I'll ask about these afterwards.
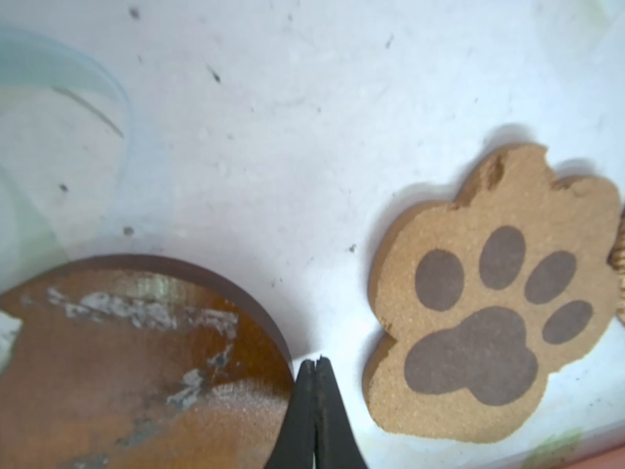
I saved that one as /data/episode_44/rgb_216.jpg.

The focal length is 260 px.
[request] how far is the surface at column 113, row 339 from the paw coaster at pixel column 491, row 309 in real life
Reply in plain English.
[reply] Roughly 13.2 centimetres in a straight line.
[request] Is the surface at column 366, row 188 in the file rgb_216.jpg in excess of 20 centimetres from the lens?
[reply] No
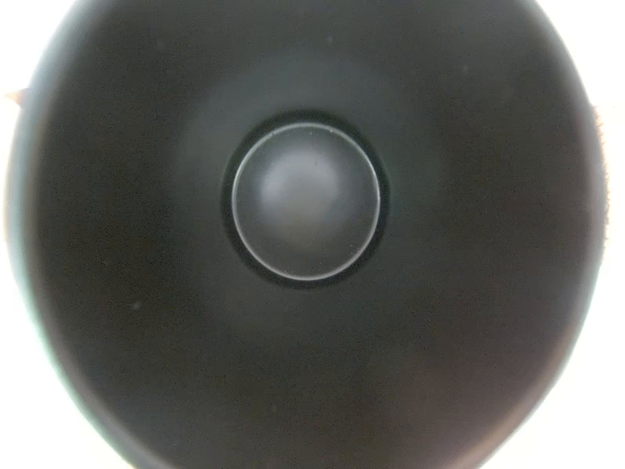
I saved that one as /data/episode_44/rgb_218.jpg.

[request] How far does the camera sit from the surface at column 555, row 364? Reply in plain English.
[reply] Maybe 6.5 centimetres.
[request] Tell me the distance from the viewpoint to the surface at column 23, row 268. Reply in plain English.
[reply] It's roughly 5.7 centimetres from the lens.
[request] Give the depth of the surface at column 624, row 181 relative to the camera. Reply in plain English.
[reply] 16.8 centimetres, roughly.
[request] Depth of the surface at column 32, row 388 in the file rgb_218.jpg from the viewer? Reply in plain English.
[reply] Approximately 15.7 centimetres.
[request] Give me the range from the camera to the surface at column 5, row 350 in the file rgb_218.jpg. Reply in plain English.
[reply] I'd say 15.5 centimetres.
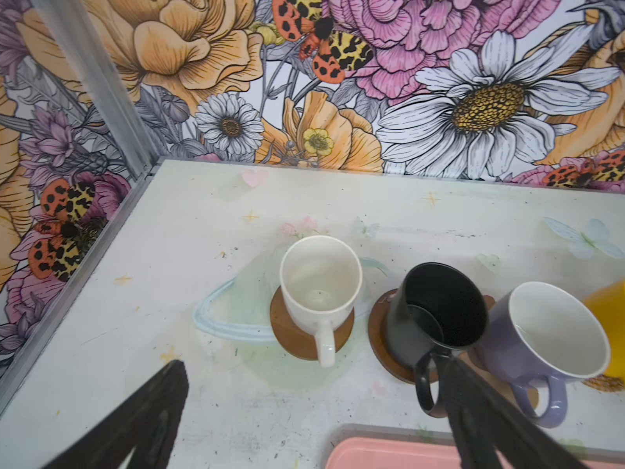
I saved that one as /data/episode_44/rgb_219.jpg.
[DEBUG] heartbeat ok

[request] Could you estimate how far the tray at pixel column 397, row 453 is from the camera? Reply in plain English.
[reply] Around 27.1 centimetres.
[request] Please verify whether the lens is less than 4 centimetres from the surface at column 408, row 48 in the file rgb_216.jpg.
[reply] No
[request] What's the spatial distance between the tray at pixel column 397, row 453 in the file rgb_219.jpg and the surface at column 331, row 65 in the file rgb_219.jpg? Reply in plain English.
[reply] I get 47.4 centimetres.
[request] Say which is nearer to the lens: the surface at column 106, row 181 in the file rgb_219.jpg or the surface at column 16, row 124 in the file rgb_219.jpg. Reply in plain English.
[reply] Looks like the surface at column 16, row 124 in the file rgb_219.jpg.
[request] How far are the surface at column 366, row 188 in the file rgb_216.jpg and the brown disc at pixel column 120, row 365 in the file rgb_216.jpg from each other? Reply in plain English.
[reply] Looks like 9.2 centimetres.
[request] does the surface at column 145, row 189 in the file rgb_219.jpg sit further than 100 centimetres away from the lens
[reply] No
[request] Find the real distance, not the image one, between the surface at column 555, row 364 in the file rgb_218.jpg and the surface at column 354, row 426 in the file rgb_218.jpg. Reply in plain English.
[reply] About 5.4 centimetres.
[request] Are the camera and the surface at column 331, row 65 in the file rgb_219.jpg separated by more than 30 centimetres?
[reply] Yes
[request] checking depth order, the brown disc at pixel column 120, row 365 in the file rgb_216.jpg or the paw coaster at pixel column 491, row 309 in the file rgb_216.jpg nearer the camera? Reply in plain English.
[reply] The brown disc is the nearer one.
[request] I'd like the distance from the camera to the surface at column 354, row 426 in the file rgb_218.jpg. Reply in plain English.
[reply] 7.7 centimetres or so.
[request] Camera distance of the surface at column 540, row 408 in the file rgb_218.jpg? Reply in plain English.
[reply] Roughly 17.7 centimetres.
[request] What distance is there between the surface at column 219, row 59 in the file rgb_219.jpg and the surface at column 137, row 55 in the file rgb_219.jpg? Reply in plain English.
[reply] 13.5 centimetres or so.
